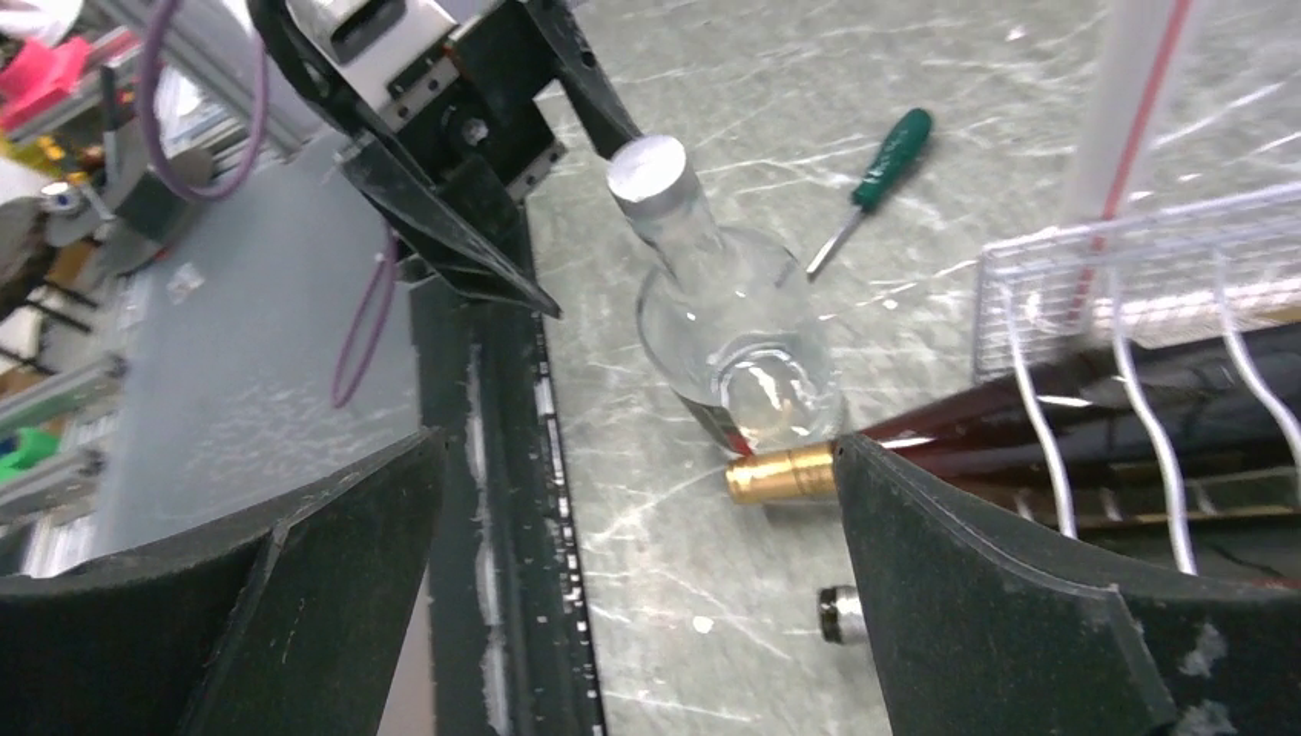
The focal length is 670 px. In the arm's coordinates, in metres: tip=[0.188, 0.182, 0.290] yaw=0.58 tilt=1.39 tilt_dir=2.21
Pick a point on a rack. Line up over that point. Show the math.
Rack: at (1221, 275)
Going straight down, the gripper lands at: (820, 624)
Gap right in the picture ≈ 0.200 m
Gap up in the picture ≈ 0.113 m
Picture right, in the arm's axes = (cos(yaw), sin(yaw)) = (cos(0.58), sin(0.58)) = (0.836, 0.548)
Picture up, in the arm's axes = (-sin(yaw), cos(yaw)) = (-0.548, 0.836)
Move = gap right * picture right + gap up * picture up = 0.200 * (0.836, 0.548) + 0.113 * (-0.548, 0.836) = (0.105, 0.204) m
Goal = tip + move = (0.188, 0.182) + (0.105, 0.204) = (0.293, 0.386) m
Distance to move = sqrt(0.105^2 + 0.204^2) = 0.229 m
Lined up to begin with (within 0.02 m)? 0.229 >= 0.02, so no
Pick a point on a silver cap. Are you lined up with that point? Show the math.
Silver cap: at (652, 183)
Going straight down, the gripper lands at: (820, 624)
Gap right in the picture ≈ -0.013 m
Gap up in the picture ≈ 0.124 m
Picture right, in the arm's axes = (cos(yaw), sin(yaw)) = (cos(0.58), sin(0.58)) = (0.836, 0.548)
Picture up, in the arm's axes = (-sin(yaw), cos(yaw)) = (-0.548, 0.836)
Move = gap right * picture right + gap up * picture up = -0.013 * (0.836, 0.548) + 0.124 * (-0.548, 0.836) = (-0.079, 0.097) m
Goal = tip + move = (0.188, 0.182) + (-0.079, 0.097) = (0.109, 0.279) m
Distance to move = sqrt((-0.079)^2 + 0.097^2) = 0.125 m
Lined up (within 0.02 m)? 0.125 >= 0.02, so no
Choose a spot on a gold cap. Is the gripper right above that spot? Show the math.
Gold cap: at (774, 476)
Going straight down, the gripper lands at: (820, 624)
Gap right in the picture ≈ -0.012 m
Gap up in the picture ≈ 0.075 m
Picture right, in the arm's axes = (cos(yaw), sin(yaw)) = (cos(0.58), sin(0.58)) = (0.836, 0.548)
Picture up, in the arm's axes = (-sin(yaw), cos(yaw)) = (-0.548, 0.836)
Move = gap right * picture right + gap up * picture up = -0.012 * (0.836, 0.548) + 0.075 * (-0.548, 0.836) = (-0.051, 0.056) m
Goal = tip + move = (0.188, 0.182) + (-0.051, 0.056) = (0.137, 0.238) m
Distance to move = sqrt((-0.051)^2 + 0.056^2) = 0.076 m
Lined up (within 0.02 m)? 0.076 >= 0.02, so no
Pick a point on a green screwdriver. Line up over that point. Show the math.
Green screwdriver: at (905, 141)
Going straight down, the gripper lands at: (820, 624)
Gap right in the picture ≈ 0.104 m
Gap up in the picture ≈ 0.321 m
Picture right, in the arm's axes = (cos(yaw), sin(yaw)) = (cos(0.58), sin(0.58)) = (0.836, 0.548)
Picture up, in the arm's axes = (-sin(yaw), cos(yaw)) = (-0.548, 0.836)
Move = gap right * picture right + gap up * picture up = 0.104 * (0.836, 0.548) + 0.321 * (-0.548, 0.836) = (-0.089, 0.325) m
Goal = tip + move = (0.188, 0.182) + (-0.089, 0.325) = (0.099, 0.507) m
Distance to move = sqrt((-0.089)^2 + 0.325^2) = 0.337 m
Lined up to begin with (within 0.02 m)? 0.337 >= 0.02, so no
